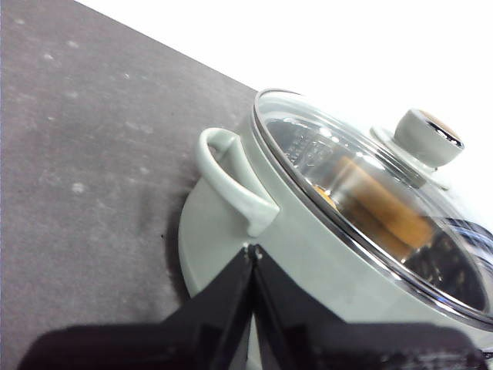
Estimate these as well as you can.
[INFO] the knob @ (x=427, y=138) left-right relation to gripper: right
